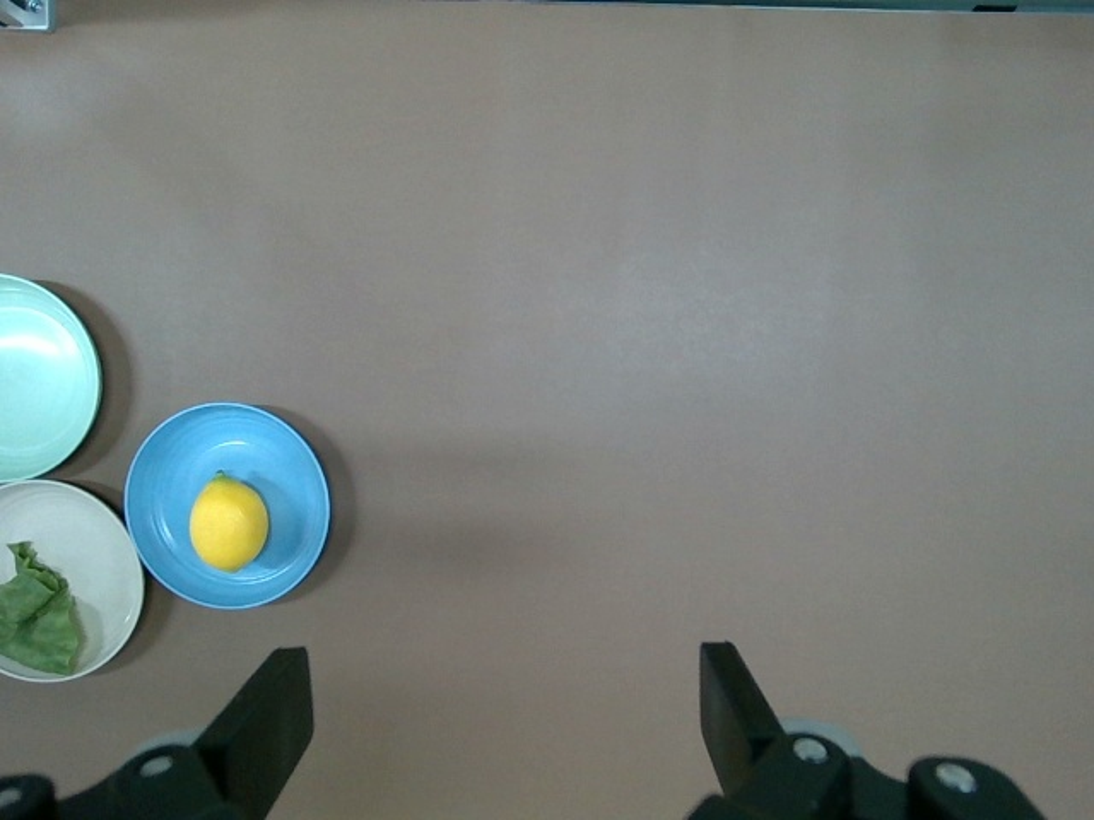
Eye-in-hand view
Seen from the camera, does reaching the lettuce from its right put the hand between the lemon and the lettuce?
Yes.
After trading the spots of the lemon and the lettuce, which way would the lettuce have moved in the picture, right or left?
Right.
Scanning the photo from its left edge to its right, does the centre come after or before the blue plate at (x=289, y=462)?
After.
